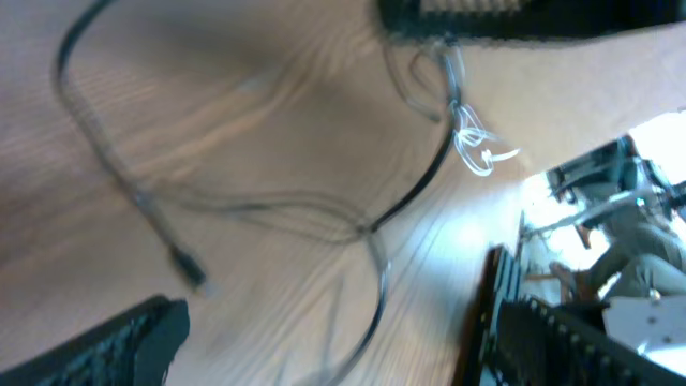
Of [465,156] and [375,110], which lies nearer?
[375,110]

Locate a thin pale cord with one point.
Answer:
[478,150]

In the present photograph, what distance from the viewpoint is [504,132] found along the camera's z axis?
0.830m

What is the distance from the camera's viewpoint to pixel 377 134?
1.734 feet

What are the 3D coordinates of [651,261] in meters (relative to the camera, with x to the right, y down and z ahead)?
(1.387, 0.308, 1.566)

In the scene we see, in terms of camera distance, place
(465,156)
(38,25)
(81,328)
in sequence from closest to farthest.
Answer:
(81,328) → (38,25) → (465,156)

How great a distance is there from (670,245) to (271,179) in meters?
2.031

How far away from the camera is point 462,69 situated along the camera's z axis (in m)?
0.792

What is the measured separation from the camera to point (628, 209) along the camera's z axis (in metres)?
2.606

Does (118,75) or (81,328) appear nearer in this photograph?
(81,328)

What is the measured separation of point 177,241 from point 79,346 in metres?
0.240

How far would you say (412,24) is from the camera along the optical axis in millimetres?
129

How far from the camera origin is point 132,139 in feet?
0.983

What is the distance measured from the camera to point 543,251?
254.8cm

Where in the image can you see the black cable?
(416,191)

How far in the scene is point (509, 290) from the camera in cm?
53.5

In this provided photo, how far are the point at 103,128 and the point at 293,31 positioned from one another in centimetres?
31.0

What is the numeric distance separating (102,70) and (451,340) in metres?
0.481

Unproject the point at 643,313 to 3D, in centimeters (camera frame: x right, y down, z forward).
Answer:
(27.6, 11.1, 31.9)
